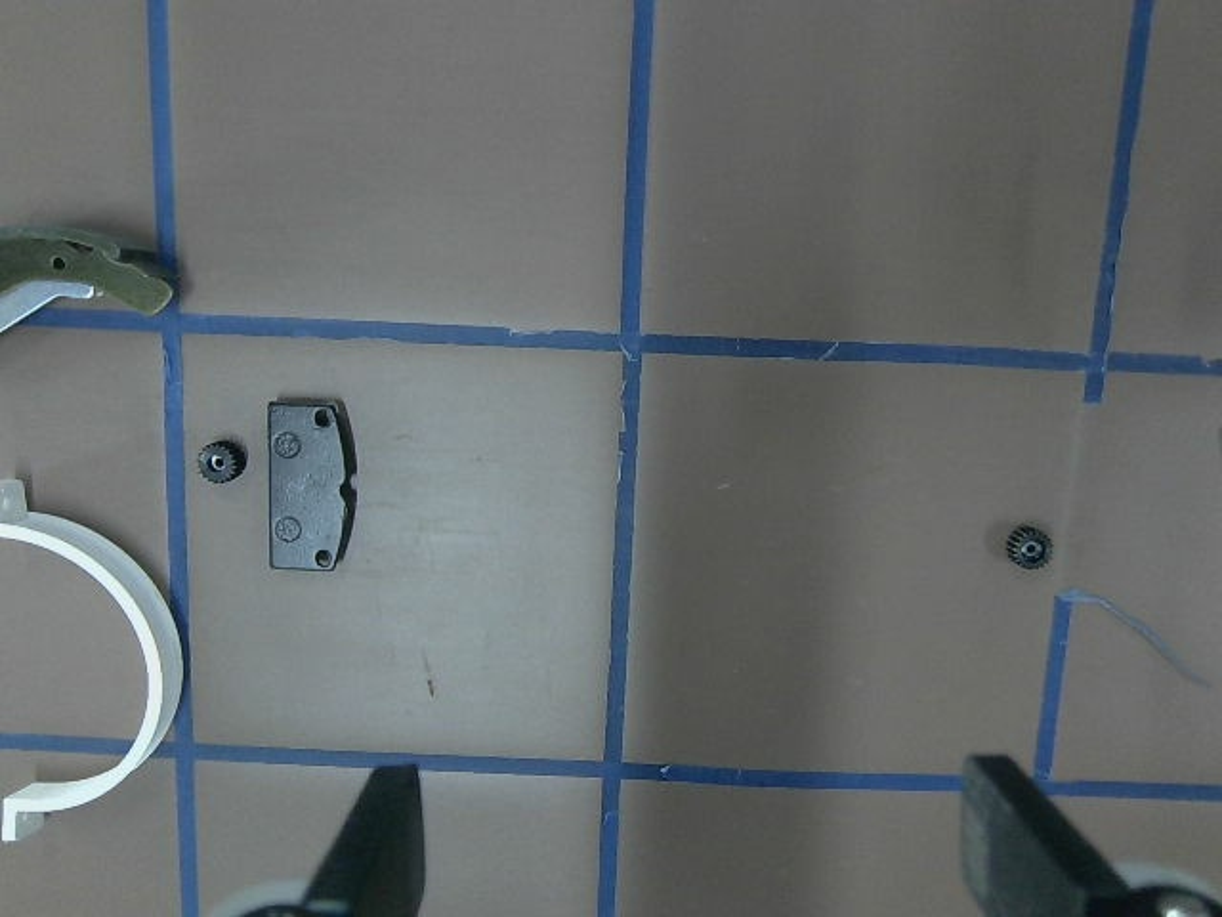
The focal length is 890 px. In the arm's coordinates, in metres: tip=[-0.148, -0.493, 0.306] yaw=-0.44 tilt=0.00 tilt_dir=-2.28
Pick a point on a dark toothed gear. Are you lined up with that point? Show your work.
Dark toothed gear: at (222, 459)
Where the gripper would land: (644, 500)
Offset right in the image ≈ -0.220 m
Offset up in the image ≈ 0.028 m
Image right, in the arm's axes = (cos(yaw), sin(yaw)) = (cos(-0.44), sin(-0.44)) = (0.905, -0.426)
Image up, in the arm's axes = (-sin(yaw), cos(yaw)) = (0.426, 0.905)
Move = offset right · image right + offset up · image up = -0.220 · (0.905, -0.426) + 0.028 · (0.426, 0.905) = (-0.187, 0.119) m
Goal = tip + move = (-0.148, -0.493) + (-0.187, 0.119) = (-0.335, -0.374) m
Length of the move = √((-0.187)² + 0.119²) = 0.222 m
Lined up (within 0.02 m)? 0.222 ≥ 0.02, so no
